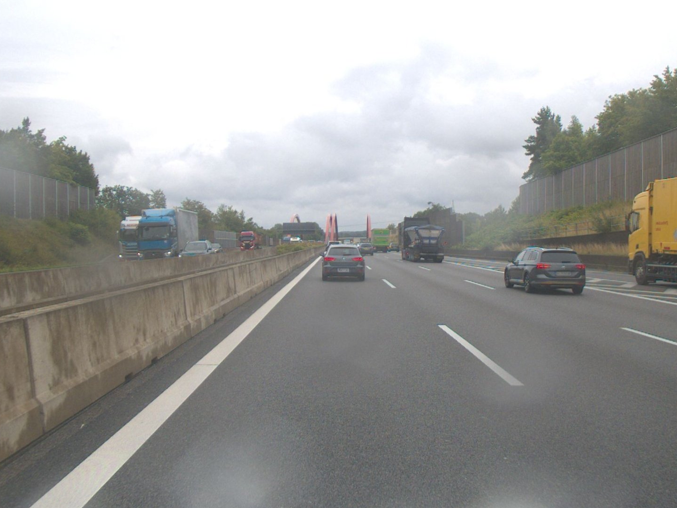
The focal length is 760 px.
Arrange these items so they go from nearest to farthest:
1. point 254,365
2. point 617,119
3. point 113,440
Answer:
point 113,440 < point 254,365 < point 617,119

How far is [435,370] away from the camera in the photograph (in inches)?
359

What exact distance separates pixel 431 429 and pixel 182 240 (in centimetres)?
5187

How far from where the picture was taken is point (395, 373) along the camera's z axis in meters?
8.88

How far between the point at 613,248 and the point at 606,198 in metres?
22.9

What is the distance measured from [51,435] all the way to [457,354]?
235 inches

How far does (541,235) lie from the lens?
7296 cm

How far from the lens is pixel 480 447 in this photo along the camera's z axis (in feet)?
18.5

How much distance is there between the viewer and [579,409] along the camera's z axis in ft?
23.3

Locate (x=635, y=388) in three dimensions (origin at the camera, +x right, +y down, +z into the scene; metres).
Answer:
(3.15, 1.36, 8.00)

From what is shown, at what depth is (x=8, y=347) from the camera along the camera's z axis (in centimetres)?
557

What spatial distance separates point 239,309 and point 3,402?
1156 cm

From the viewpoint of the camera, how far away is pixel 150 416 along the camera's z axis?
661cm

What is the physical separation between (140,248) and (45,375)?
59.5 metres

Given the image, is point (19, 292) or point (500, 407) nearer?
point (500, 407)

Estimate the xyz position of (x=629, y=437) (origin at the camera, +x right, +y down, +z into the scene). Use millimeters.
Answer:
(2297, 1383, 5962)

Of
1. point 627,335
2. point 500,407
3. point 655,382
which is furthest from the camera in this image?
point 627,335

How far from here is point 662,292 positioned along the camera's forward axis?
24902 mm

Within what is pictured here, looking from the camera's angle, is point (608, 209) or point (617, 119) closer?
point (608, 209)

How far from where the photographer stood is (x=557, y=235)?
64.3 m

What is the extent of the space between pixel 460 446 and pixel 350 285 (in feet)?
69.1

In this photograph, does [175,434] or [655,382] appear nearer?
[175,434]

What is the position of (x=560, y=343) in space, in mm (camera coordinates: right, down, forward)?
(3402, 1314, 11580)
